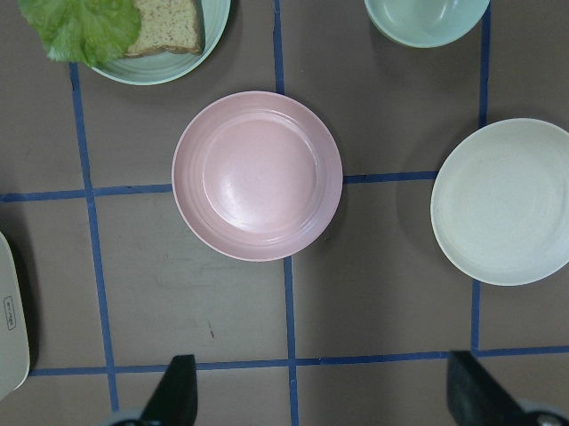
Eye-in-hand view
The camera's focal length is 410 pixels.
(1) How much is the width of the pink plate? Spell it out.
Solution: two hundred seven millimetres
